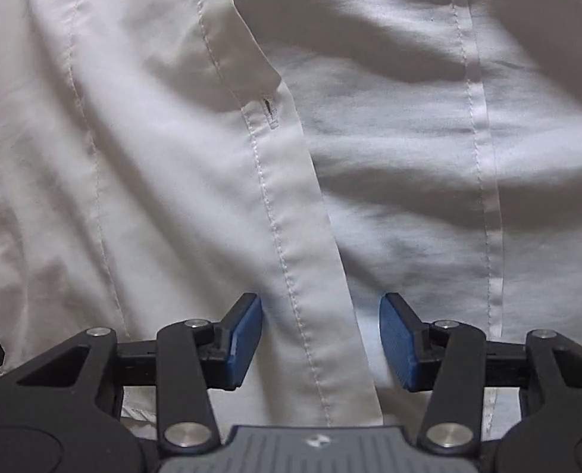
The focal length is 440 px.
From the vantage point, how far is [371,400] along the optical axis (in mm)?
140

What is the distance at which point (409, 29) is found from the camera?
0.140 m

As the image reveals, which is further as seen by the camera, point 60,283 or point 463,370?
point 60,283

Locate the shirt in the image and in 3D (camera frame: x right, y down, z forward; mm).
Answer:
(370, 69), at (28, -60, 149)

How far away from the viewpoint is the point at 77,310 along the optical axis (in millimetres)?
190

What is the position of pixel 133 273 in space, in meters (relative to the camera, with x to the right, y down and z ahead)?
(-0.065, 0.016, 0.174)

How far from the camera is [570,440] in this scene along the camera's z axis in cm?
4.9

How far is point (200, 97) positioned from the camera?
173mm

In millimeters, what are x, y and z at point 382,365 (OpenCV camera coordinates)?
(30, 44, 142)

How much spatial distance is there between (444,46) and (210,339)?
120mm

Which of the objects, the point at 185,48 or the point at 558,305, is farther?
the point at 185,48

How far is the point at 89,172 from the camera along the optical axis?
18.7 cm

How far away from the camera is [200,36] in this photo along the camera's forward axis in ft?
0.553

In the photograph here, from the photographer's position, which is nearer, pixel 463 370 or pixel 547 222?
pixel 463 370

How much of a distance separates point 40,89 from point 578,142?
10.11 inches

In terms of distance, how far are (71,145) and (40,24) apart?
88 mm

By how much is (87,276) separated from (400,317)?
0.463ft

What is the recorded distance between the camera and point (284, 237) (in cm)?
14.8
